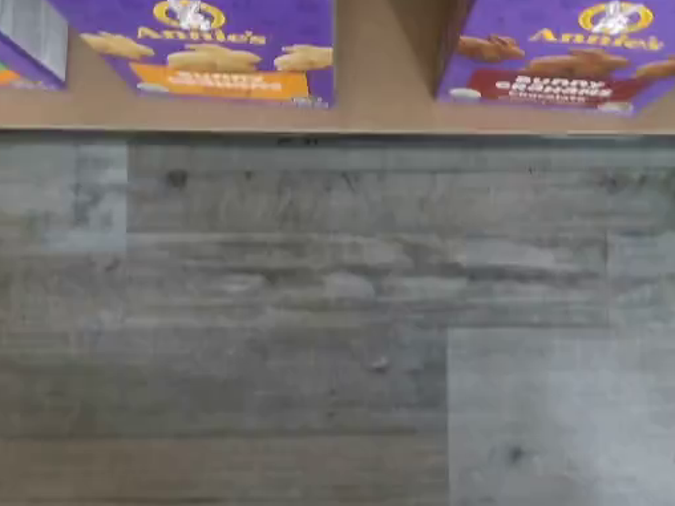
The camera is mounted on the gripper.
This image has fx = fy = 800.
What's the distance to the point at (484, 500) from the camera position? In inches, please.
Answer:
about 23.6 in
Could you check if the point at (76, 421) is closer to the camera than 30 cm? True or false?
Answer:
false
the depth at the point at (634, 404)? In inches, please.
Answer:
about 23.8 in
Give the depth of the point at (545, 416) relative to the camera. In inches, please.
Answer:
about 23.8 in
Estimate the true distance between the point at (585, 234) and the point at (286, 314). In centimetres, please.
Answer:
about 23.8 cm
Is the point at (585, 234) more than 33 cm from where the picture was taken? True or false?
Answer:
true
